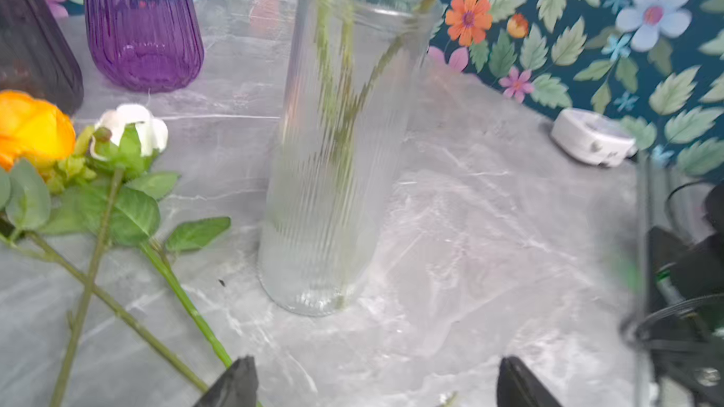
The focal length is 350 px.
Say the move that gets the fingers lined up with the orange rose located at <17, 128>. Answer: Left by 9.9 in, up by 0.3 in.
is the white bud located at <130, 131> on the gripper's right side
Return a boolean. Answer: False
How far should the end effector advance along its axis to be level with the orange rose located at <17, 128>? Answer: Approx. 7.0 in.
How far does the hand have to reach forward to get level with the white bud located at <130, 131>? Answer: Approx. 8.0 in.
